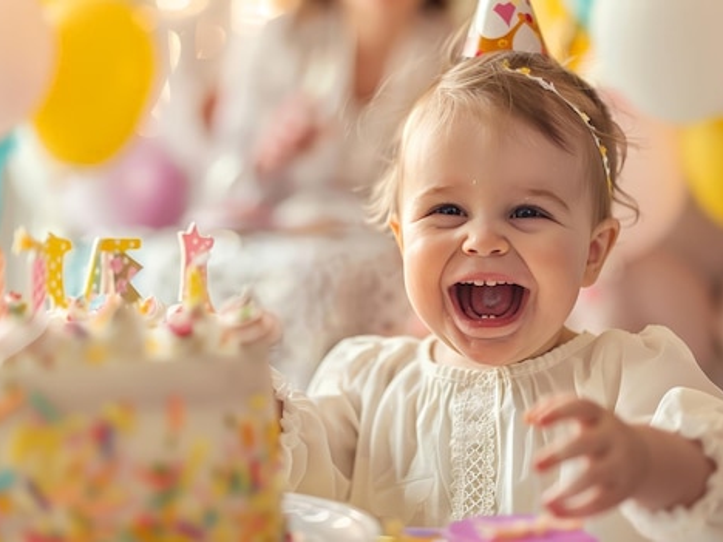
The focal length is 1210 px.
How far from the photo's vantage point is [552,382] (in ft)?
4.21

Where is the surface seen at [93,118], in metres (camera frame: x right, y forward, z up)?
(-0.61, 2.73, 0.35)

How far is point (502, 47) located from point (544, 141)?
0.63 ft

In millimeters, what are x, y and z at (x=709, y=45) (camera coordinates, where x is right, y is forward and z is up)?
(574, 1991, 372)

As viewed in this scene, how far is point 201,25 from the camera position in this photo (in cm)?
439

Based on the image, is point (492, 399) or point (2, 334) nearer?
point (2, 334)

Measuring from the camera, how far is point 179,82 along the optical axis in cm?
414

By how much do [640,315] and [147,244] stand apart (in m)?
1.26

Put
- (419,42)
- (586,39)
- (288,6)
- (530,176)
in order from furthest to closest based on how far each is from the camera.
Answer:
(288,6)
(419,42)
(586,39)
(530,176)

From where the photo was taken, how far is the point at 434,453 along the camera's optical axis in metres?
1.29

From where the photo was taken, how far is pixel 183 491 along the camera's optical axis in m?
0.78

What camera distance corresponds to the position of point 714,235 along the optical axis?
3.01 meters

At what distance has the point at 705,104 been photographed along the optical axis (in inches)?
80.5

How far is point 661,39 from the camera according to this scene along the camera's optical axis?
1995mm

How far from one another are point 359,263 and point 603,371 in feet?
5.24

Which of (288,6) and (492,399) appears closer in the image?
(492,399)

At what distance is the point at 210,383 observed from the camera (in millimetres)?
788

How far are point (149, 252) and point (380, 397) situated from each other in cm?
179

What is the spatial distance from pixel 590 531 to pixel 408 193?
39 cm

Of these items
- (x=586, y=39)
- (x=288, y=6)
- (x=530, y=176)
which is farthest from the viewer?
(x=288, y=6)

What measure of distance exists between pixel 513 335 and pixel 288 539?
436mm

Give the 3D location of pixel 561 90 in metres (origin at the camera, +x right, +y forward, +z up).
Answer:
(0.21, 1.27, 0.19)

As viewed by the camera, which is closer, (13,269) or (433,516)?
(433,516)
